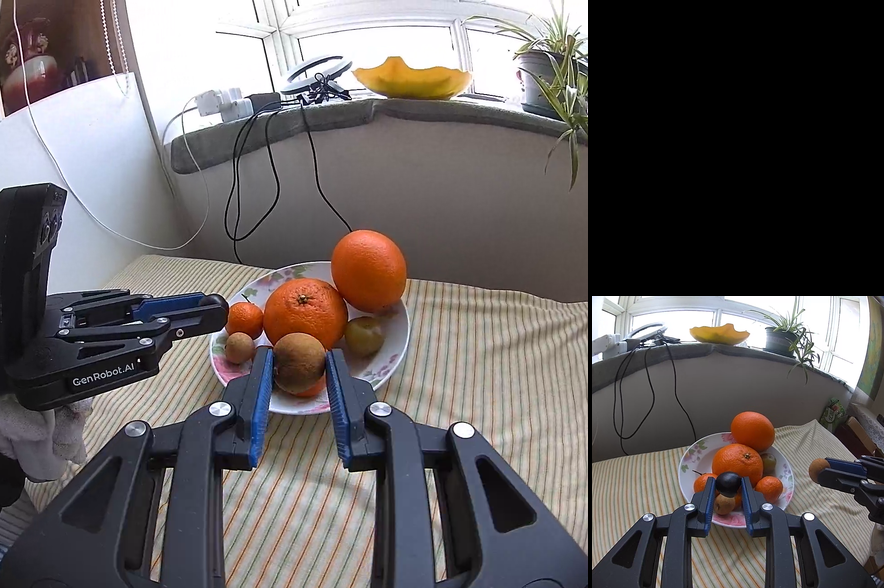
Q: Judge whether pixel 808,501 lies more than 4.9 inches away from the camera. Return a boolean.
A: true
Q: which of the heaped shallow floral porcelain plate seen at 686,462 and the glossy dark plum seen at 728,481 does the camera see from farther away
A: heaped shallow floral porcelain plate
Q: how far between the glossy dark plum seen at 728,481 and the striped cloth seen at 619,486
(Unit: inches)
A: 8.0
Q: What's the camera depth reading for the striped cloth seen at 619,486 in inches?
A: 6.3
